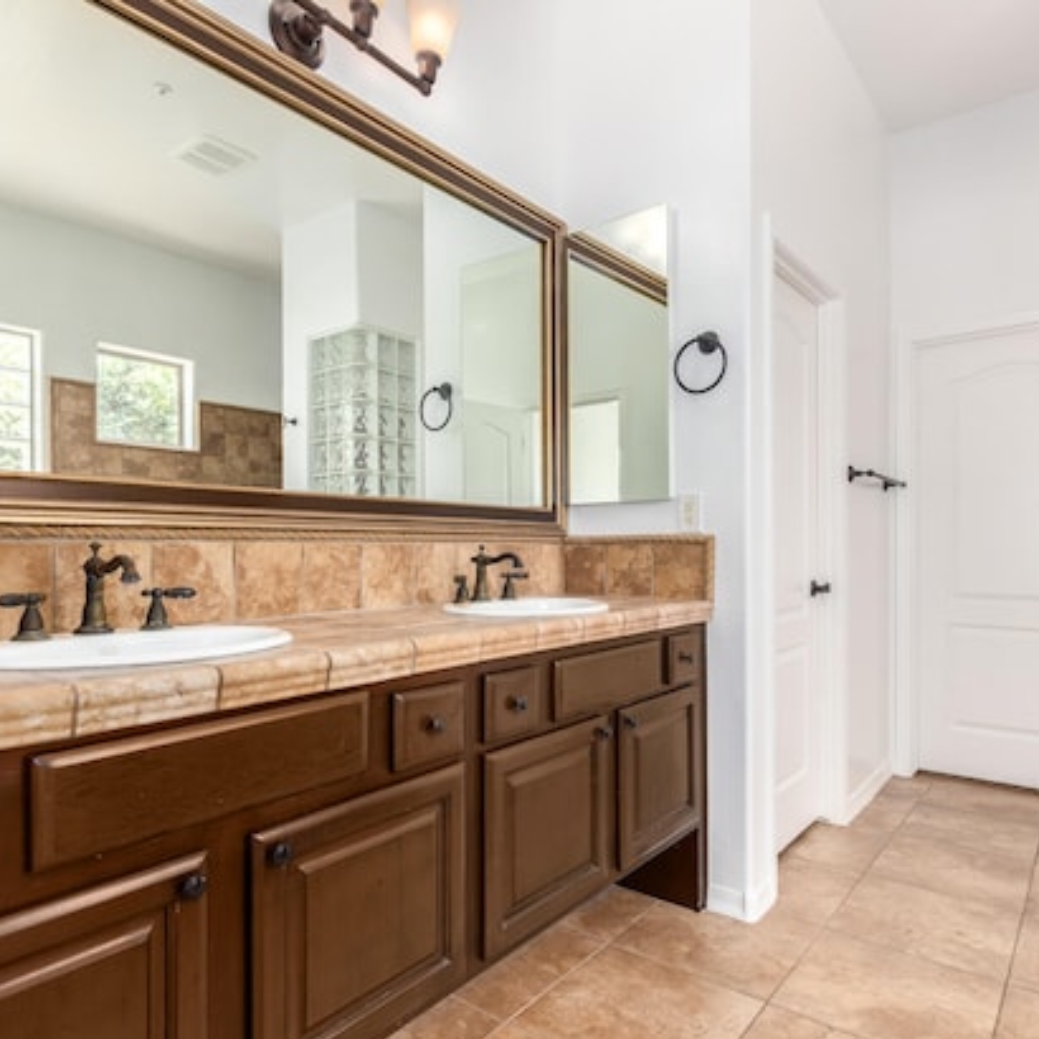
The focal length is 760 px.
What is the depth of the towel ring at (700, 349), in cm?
224.4
